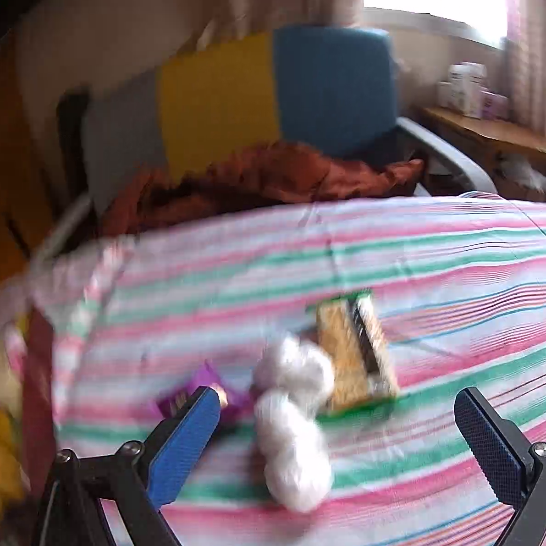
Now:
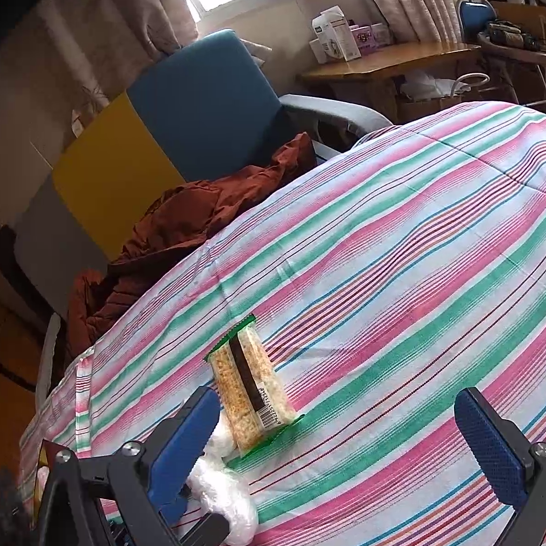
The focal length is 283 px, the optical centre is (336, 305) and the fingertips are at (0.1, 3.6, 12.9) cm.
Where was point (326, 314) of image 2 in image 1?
[438, 319]
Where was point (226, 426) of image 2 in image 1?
[330, 378]
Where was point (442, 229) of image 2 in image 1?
[534, 296]
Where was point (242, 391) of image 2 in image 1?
[355, 351]
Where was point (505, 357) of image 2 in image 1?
out of view
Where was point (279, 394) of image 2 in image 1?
[394, 367]
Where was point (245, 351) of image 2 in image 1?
[364, 317]
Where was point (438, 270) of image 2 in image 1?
[528, 324]
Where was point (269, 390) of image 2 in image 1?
[385, 361]
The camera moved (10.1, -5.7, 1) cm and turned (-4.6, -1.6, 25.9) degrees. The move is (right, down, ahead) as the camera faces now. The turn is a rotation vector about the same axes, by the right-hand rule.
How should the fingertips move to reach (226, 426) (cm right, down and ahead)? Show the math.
In image 1: (330, 378)
Lens distortion: too large to triangulate
Depth by eye ≈ 18.7 cm
Right of the camera ≈ -8.3 cm
Down from the camera ≈ 9.1 cm
From the fingertips = (right, down, depth) - fingertips = (-8.3, 9.1, 18.7) - (0.1, 3.6, 12.9) = (-8.4, 5.5, 5.8) cm
Is that point where the fingertips would close? no
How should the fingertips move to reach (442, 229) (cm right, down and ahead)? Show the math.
In image 1: (534, 296)
Lens distortion: too large to triangulate
Depth by eye ≈ 23.7 cm
Right of the camera ≈ 9.6 cm
Down from the camera ≈ -6.9 cm
From the fingertips = (right, down, depth) - fingertips = (9.6, -6.9, 23.7) - (0.1, 3.6, 12.9) = (9.5, -10.5, 10.8) cm
Is that point where the fingertips would close? no
